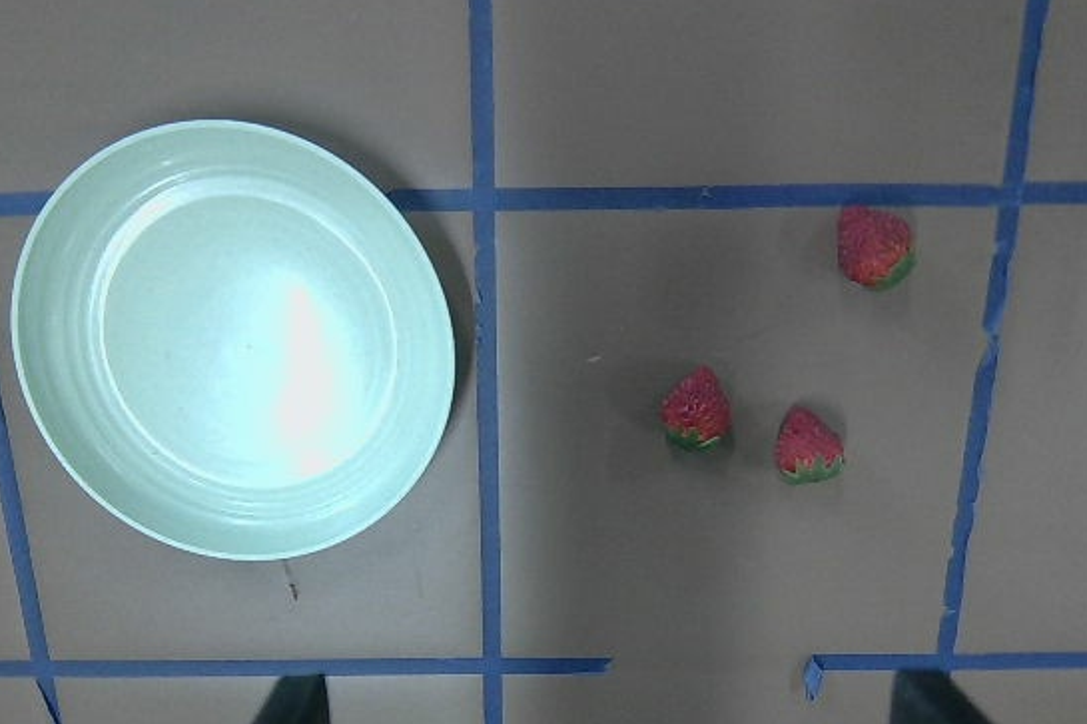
| the mint-green plate - width | 0.194 metres |
